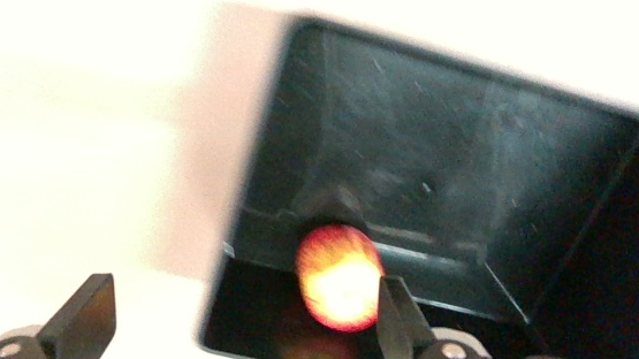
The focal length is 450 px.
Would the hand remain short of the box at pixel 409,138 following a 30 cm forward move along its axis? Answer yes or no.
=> No
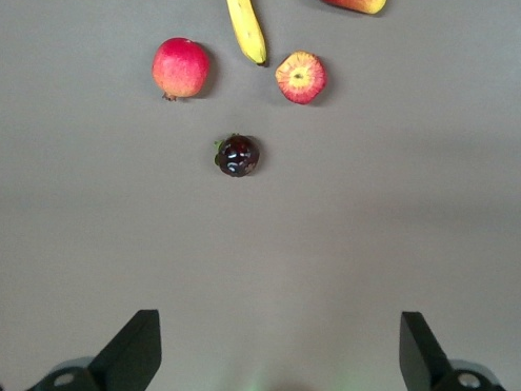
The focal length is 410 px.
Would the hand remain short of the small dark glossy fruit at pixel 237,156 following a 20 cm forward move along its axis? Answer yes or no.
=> Yes
